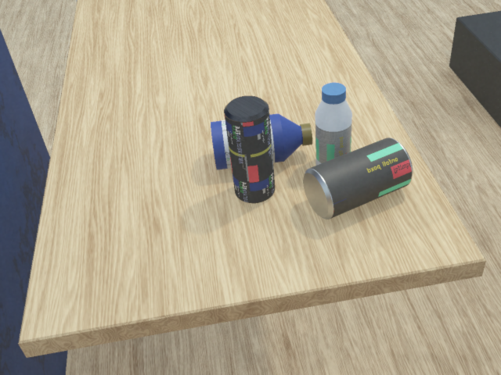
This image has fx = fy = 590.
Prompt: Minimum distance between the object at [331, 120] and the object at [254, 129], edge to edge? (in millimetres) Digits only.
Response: 67

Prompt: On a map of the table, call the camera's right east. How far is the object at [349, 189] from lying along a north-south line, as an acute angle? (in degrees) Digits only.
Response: 68

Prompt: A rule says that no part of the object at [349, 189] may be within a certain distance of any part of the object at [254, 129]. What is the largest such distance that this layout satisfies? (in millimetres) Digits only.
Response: 40

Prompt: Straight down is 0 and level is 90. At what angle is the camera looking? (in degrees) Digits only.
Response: 49

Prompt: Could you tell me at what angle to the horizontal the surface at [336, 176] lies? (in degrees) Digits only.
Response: 25

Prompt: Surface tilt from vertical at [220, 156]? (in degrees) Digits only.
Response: 9

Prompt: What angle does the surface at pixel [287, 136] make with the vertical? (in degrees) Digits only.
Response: 29

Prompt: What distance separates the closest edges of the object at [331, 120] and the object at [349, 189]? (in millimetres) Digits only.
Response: 17

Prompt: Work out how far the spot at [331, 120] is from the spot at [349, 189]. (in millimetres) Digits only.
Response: 98

